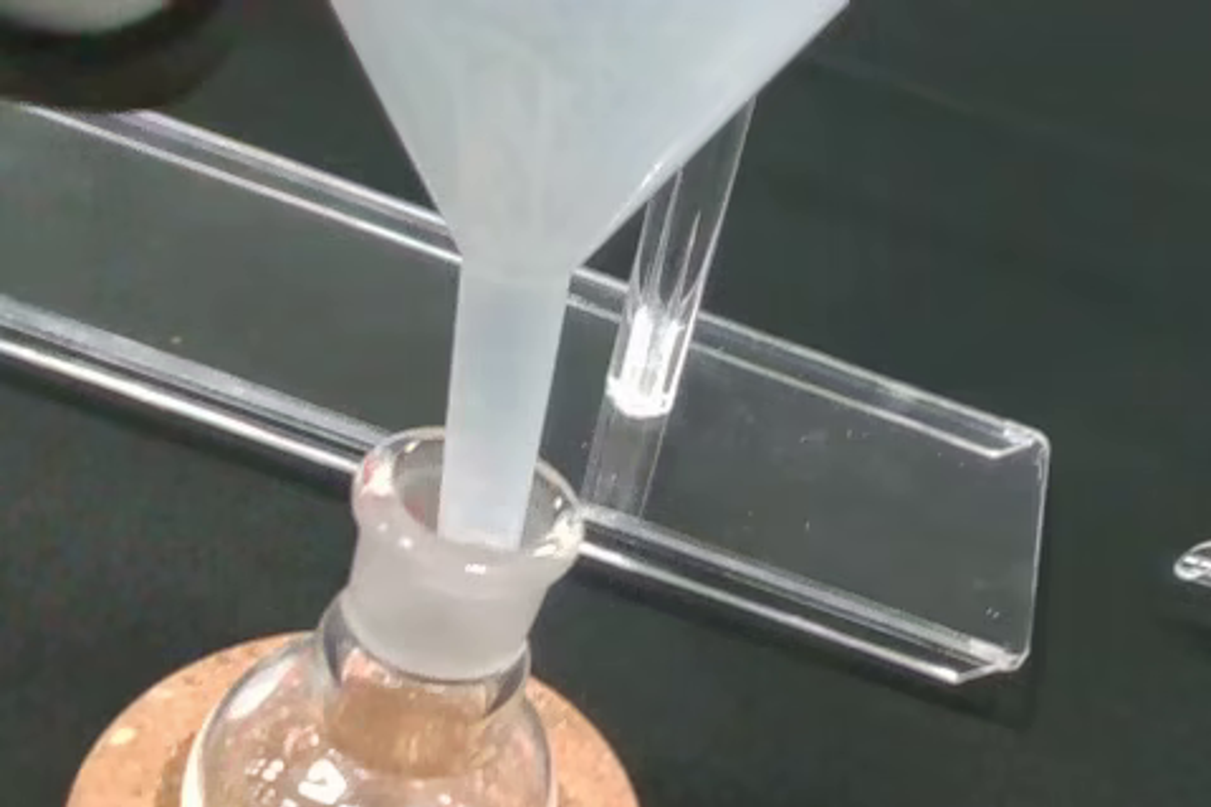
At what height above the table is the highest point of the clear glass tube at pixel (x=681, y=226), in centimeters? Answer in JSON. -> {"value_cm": 6.8}
